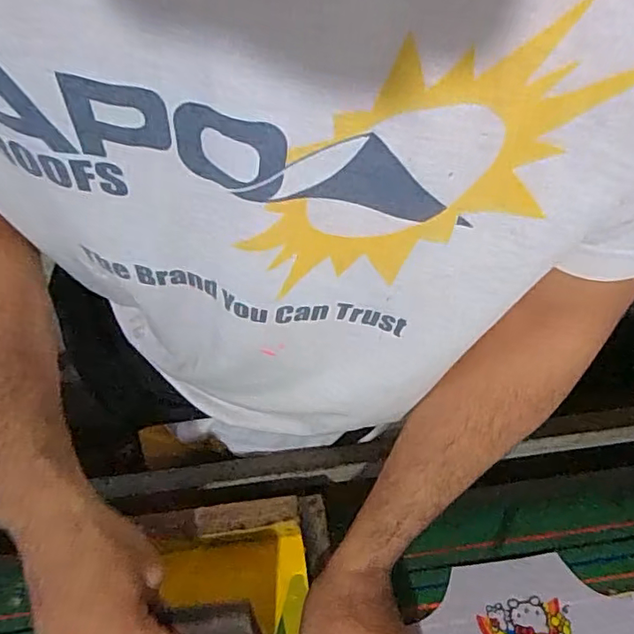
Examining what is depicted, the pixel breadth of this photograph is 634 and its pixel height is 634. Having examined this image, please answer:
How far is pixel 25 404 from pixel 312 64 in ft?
0.89

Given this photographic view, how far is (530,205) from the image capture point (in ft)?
0.78

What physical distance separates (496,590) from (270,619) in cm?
20.5

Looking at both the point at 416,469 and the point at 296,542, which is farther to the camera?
the point at 296,542

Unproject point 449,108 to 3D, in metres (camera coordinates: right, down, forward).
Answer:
(0.049, -0.073, 0.213)

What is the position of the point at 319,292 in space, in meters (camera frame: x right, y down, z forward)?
(0.002, -0.011, 0.306)

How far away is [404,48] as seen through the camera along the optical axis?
0.20 m

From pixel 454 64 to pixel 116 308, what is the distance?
0.37 m

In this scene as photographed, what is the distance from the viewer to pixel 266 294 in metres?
0.30

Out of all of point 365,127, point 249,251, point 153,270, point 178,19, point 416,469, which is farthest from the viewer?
point 416,469

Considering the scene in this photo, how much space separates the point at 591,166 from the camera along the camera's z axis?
0.718 feet

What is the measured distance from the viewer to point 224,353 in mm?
374

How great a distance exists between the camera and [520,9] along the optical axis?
186mm

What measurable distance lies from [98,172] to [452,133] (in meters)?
0.16

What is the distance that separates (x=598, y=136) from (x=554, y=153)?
0.02 m

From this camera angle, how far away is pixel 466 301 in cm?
28.7

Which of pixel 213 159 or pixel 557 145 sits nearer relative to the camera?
pixel 557 145

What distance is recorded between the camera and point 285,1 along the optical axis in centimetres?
19.0

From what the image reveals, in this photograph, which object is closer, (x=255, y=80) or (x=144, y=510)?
(x=255, y=80)

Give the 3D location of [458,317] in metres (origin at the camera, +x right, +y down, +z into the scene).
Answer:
(0.078, 0.002, 0.297)

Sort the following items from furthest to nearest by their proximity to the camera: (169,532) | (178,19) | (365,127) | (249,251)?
(169,532) > (249,251) > (365,127) > (178,19)

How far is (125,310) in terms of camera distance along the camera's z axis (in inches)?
18.91

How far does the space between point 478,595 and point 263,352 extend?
0.30 metres
